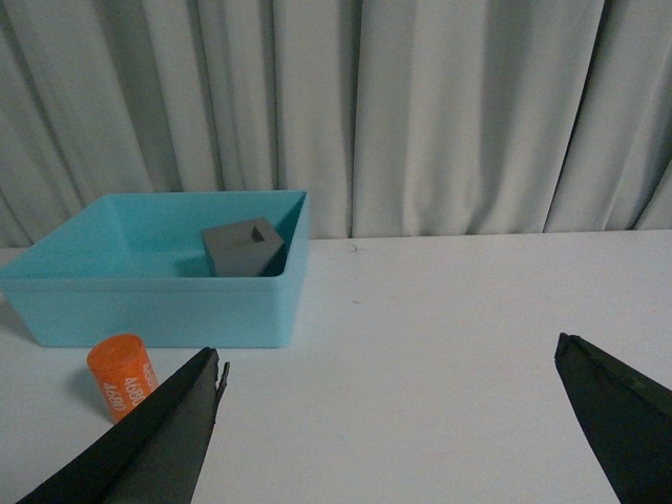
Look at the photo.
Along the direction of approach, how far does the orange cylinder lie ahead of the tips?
7.4 inches
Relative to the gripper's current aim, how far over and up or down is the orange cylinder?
Left: 7.8 inches, down: 7.4 inches
